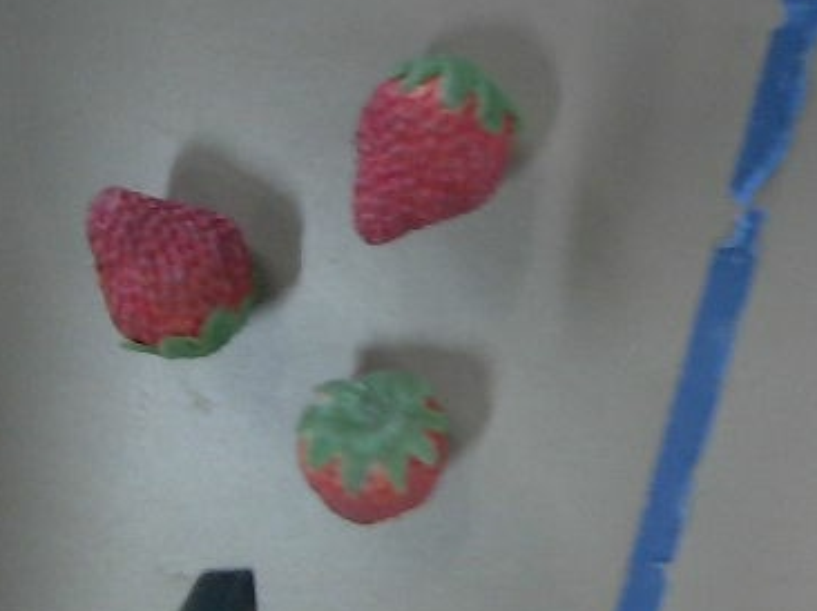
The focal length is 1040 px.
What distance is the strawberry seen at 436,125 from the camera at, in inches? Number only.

7.6

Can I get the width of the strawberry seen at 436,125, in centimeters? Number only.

2.9

